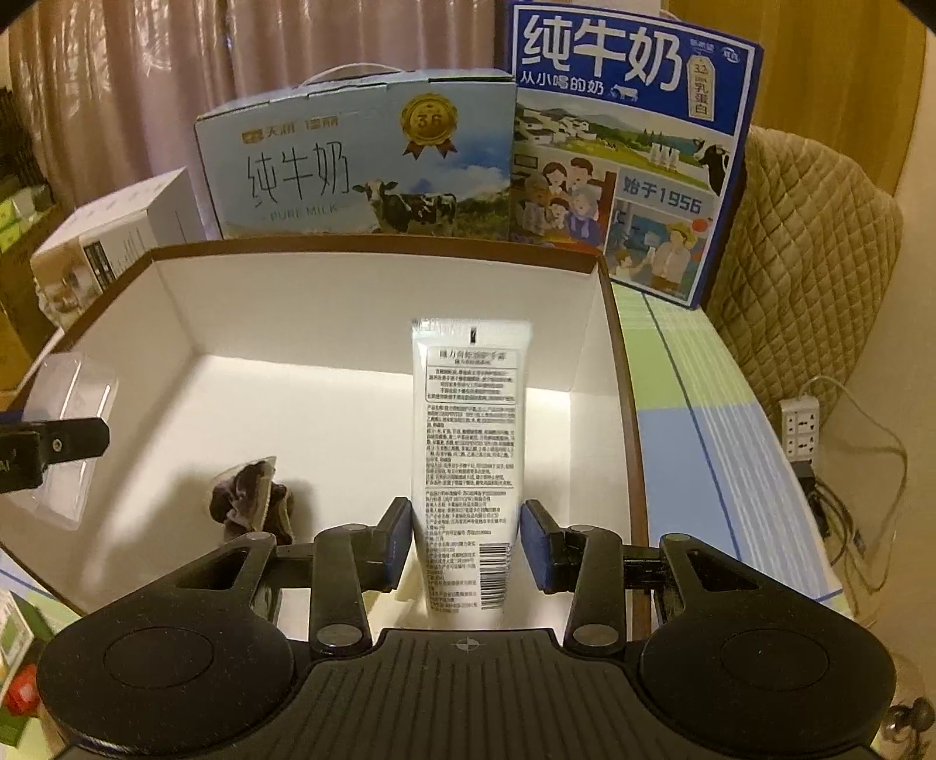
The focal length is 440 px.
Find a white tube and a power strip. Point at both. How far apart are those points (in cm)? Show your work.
White tube: pixel (469, 383), depth ≈ 13.9 cm
Power strip: pixel (797, 413), depth ≈ 57.3 cm
Offset in the image plane ≈ 54.4 cm
Depth offset = 57.3 - 13.9 = 43.4 cm
Total distance = √(offset in the image plane² + depth offset²) = √(54.4² + 43.4²) = 69.6 cm
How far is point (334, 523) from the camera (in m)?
0.249
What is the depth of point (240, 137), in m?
0.277
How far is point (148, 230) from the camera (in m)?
0.310
